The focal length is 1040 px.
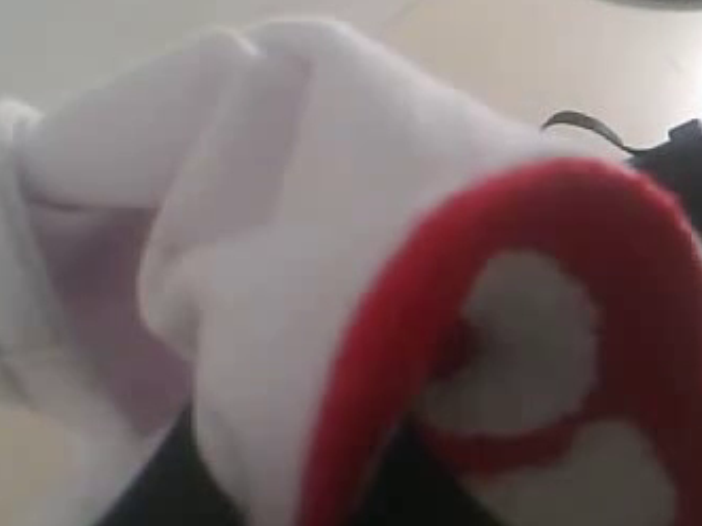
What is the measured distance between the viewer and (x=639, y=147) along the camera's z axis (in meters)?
1.125

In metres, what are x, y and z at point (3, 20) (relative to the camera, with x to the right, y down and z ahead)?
(-0.257, -0.179, 0.751)

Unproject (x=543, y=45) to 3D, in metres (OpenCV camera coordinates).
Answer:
(0.241, -0.273, 1.321)

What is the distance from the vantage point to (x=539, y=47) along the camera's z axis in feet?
4.314

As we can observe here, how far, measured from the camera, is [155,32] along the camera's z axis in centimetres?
91.8

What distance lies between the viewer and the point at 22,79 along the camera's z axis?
789 millimetres

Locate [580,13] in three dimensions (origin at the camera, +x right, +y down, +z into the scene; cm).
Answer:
(30.3, -33.1, 140.0)

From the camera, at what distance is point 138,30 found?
897mm

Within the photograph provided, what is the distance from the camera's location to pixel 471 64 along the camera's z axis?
1273 millimetres

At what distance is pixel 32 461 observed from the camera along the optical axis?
0.744 meters

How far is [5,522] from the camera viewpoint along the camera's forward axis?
0.702 m

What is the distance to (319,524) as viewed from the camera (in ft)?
0.316
